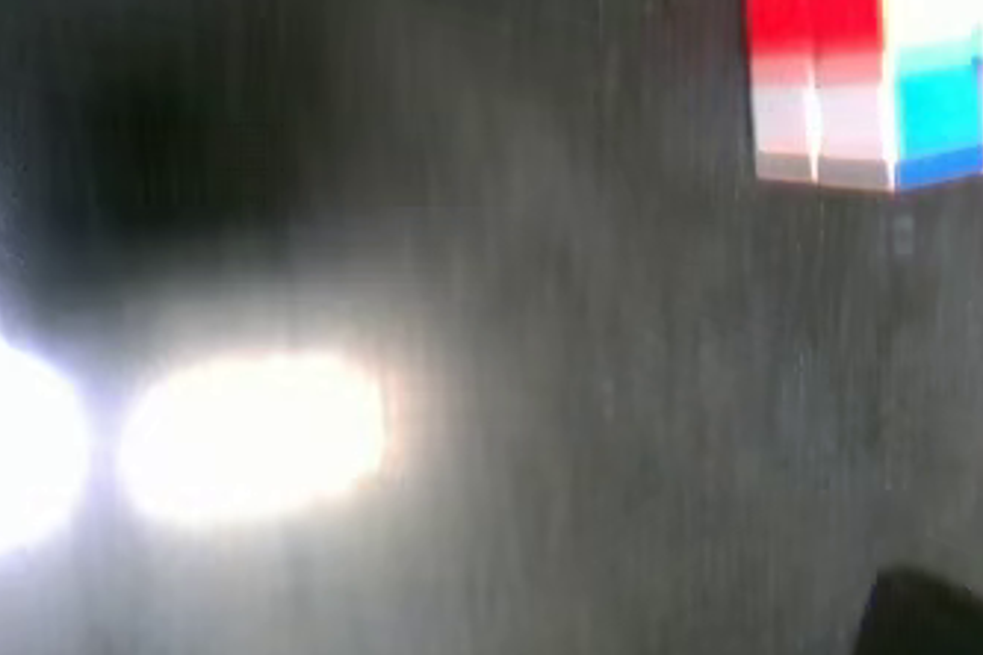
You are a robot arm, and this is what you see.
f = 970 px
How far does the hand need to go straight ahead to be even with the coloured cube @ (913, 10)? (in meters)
0.144
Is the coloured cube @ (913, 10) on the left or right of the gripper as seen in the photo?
right
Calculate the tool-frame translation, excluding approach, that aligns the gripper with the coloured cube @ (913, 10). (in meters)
0.111 right / 0.025 up
